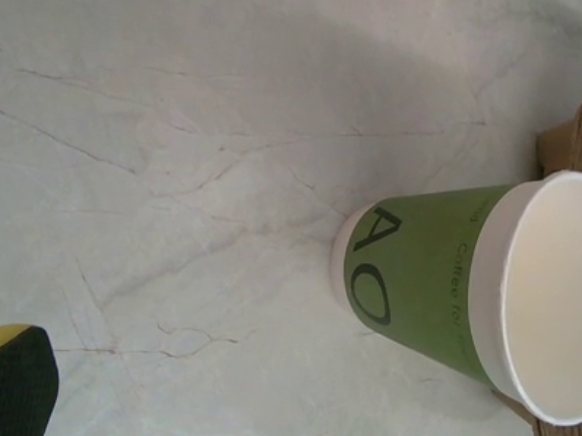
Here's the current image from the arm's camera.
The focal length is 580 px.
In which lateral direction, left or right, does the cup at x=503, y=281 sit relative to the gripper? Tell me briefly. From what I can see, right.
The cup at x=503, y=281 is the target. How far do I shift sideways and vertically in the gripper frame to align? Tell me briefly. The gripper should go 5.3 centimetres right and 4.7 centimetres down.
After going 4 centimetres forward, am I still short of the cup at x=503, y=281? Yes.
